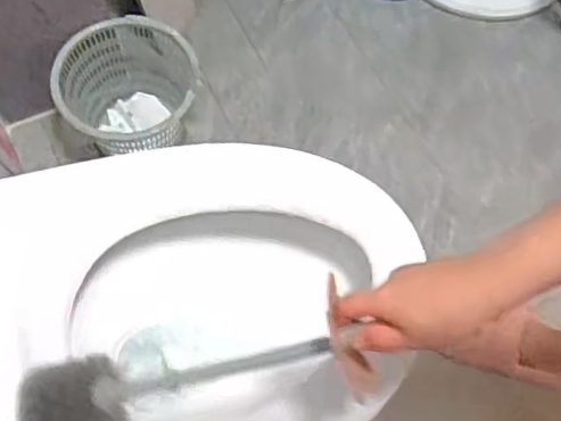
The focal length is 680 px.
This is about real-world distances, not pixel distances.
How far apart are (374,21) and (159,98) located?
467 millimetres

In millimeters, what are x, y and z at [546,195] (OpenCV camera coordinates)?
(477, -28, 1202)

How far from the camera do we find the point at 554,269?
1.350 feet

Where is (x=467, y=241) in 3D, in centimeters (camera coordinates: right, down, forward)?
(30.8, 5.2, 111.1)

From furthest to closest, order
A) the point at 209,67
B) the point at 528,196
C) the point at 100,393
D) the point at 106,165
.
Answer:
the point at 209,67 → the point at 528,196 → the point at 106,165 → the point at 100,393

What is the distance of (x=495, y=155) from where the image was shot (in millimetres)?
1246

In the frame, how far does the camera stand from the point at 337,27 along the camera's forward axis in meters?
1.358

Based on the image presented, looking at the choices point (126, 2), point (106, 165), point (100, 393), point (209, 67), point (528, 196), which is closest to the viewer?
point (100, 393)

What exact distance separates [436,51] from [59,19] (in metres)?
0.738

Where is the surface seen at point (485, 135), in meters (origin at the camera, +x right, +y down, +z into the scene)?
(0.386, -0.141, 1.265)

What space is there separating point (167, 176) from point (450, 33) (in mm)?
843

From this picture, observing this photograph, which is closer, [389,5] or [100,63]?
[100,63]

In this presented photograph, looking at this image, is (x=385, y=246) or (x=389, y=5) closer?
(x=385, y=246)

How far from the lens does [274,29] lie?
4.477ft

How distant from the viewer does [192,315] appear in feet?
2.934

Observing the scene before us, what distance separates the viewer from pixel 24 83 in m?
1.196

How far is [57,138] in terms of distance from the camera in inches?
48.69

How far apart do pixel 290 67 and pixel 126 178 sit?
70.4cm

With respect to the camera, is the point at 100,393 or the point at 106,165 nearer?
the point at 100,393

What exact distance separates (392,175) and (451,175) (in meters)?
0.109

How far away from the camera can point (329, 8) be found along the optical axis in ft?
4.527

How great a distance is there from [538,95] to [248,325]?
2.553 ft

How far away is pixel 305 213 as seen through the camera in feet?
2.456
